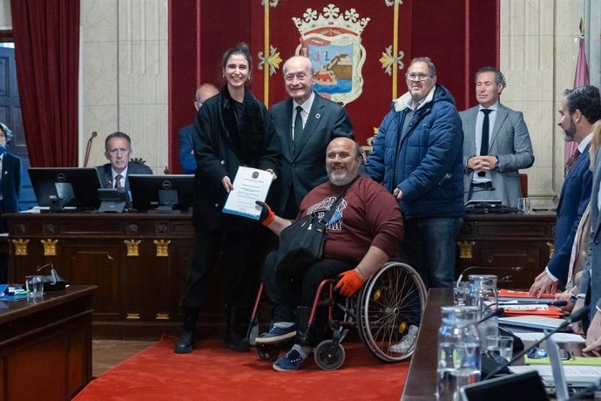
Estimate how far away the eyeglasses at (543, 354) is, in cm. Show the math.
Edges: (526, 356), (574, 357)
Real size across the line of sight ≈ 10.8 cm
Size in pixels = sqrt((574 - 526)^2 + (357 - 356)^2) = 48 px
Focal length ≈ 880 px
Depth = focal length * real size / size in pixels = 880 * 10.8 / 48 = 198.0 cm
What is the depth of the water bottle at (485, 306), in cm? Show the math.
Edges: (480, 274), (484, 351)
Real size across the line of sight ≈ 23.2 cm
Size in pixels = sqrt((484 - 480)^2 + (351 - 274)^2) = 77 px
Depth = focal length * real size / size in pixels = 880 * 23.2 / 77 = 265.1 cm
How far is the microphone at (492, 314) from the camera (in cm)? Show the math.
Edges: (477, 322), (504, 312)
Real size across the line of sight ≈ 6.3 cm
Size in pixels = sqrt((504 - 477)^2 + (322 - 312)^2) = 29 px
Depth = focal length * real size / size in pixels = 880 * 6.3 / 29 = 191.2 cm
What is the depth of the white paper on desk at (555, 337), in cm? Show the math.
Edges: (518, 337), (583, 338)
Real size across the line of sight ≈ 16.8 cm
Size in pixels = sqrt((583 - 518)^2 + (338 - 337)^2) = 65 px
Depth = focal length * real size / size in pixels = 880 * 16.8 / 65 = 227.4 cm
